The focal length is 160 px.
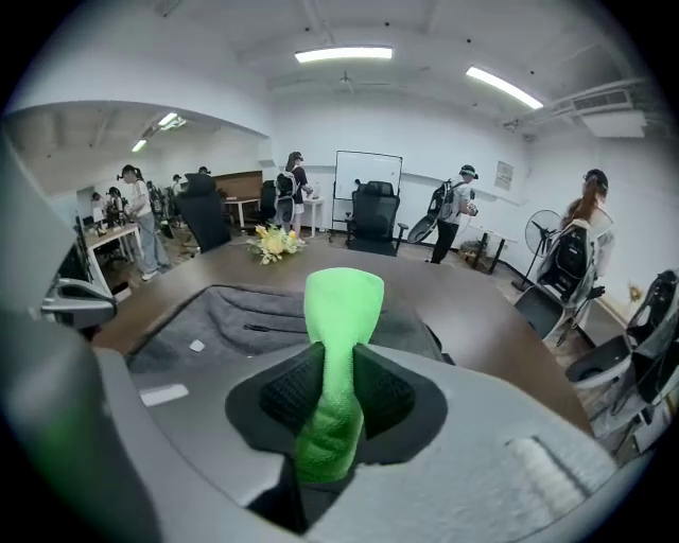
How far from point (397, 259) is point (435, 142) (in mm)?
3154

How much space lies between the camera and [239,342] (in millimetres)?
209

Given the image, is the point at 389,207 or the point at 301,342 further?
the point at 389,207

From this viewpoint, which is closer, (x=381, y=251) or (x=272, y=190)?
(x=381, y=251)

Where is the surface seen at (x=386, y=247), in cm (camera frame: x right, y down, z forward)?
(51.1, -19.0, 169.4)

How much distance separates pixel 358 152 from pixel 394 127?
2.762 feet

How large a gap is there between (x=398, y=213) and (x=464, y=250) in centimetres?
162.8

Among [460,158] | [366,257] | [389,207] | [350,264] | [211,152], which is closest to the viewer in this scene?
[350,264]

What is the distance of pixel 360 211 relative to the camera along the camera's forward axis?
1885mm

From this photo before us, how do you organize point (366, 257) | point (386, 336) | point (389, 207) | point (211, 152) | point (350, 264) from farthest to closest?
1. point (211, 152)
2. point (389, 207)
3. point (366, 257)
4. point (350, 264)
5. point (386, 336)

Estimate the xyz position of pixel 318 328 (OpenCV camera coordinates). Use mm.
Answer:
(-15, 46, 112)

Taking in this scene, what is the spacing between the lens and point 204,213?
984 millimetres

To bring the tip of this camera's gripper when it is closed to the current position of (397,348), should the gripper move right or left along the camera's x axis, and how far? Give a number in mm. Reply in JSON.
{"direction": "right", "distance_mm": 75}

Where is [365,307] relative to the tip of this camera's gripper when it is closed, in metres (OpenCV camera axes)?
(0.027, -0.020, 0.015)

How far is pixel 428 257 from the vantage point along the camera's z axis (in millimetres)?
2759

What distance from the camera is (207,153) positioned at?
116.99 inches

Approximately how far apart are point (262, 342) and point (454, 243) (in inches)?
155.01

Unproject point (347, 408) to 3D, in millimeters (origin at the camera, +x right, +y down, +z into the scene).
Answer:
(6, 104, 93)

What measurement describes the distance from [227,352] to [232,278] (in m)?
0.292

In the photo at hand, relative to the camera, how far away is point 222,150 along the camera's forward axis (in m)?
2.924

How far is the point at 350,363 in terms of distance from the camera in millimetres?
97

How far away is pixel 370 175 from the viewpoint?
104.35 inches

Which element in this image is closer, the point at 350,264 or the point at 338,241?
the point at 350,264

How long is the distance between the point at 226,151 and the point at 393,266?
15.432ft

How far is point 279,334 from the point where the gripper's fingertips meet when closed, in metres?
0.153

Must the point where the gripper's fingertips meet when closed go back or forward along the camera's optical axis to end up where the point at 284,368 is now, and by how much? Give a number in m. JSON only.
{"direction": "back", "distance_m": 0.041}

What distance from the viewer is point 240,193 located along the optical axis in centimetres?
348.5
